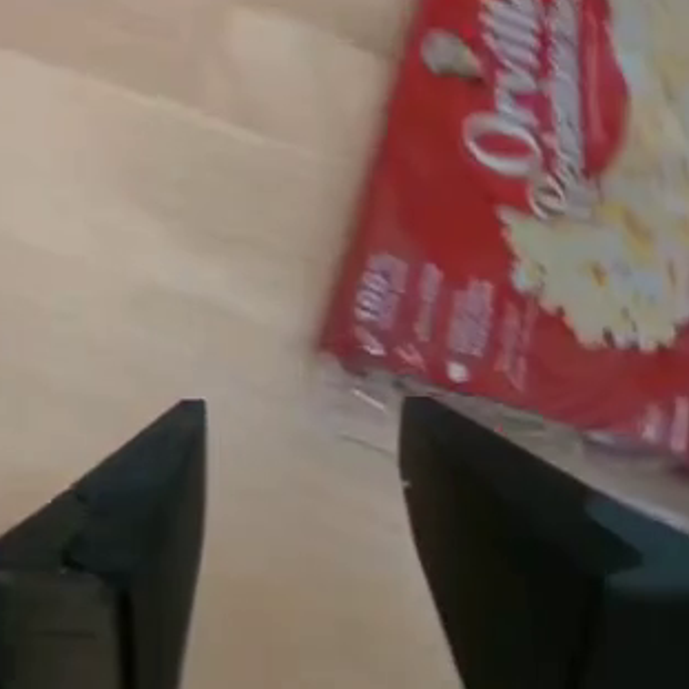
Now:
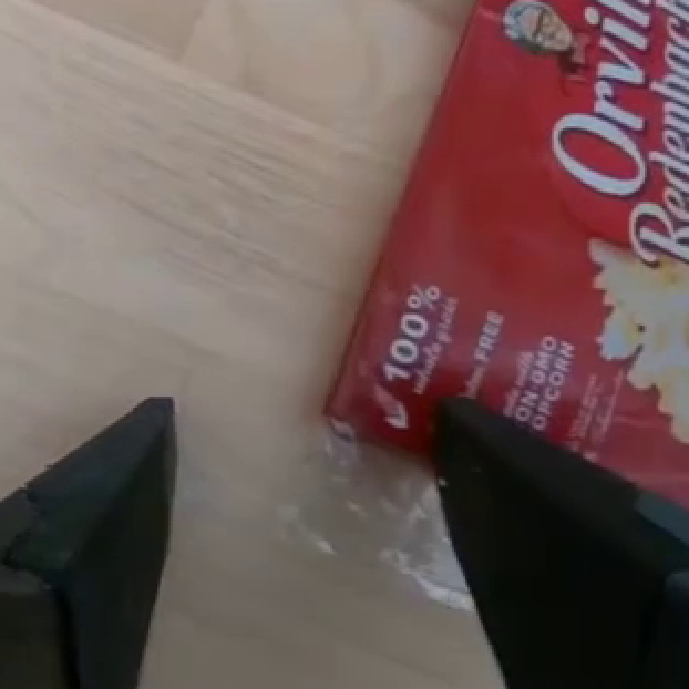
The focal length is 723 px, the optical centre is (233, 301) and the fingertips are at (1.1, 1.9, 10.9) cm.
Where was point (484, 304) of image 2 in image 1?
[425, 262]
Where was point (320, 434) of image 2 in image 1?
[317, 361]
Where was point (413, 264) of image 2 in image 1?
[370, 239]
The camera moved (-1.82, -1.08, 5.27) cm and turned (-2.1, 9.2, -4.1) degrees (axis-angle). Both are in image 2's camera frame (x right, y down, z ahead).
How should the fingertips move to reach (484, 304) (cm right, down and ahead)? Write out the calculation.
Same point in image 1: (425, 262)
Lens distortion: small
Corrected for the turn = (425, 262) rotated by (2.1, -9.2, 4.1) degrees = (308, 246)
Disparity in x = 308 − 484 = -176 px
Pixels from centre = 308 − 233 = 75 px
Depth = (focal length × move right − pixels from centre × move ahead) / disparity = (723 × (-1.82) − 75 × 5.27) / (-176) = (-1315.86 − 395.25) / (-176) = -1711.11 / (-176) = 9.7 cm
Right of the camera = (x − centre x) × depth / focal length = (484 − 233) × 9.7 / 723 = 3.4 cm
Down from the camera = (y − centre y) × depth / focal length = (304 − 301) × 9.7 / 723 = 0.0 cm
From the fingertips = (right, down, depth) − fingertips = (3.4, 0.0, 9.7) − (1.1, 1.9, 10.9) = (2.3, -1.9, -1.2) cm
Between the fingers? no
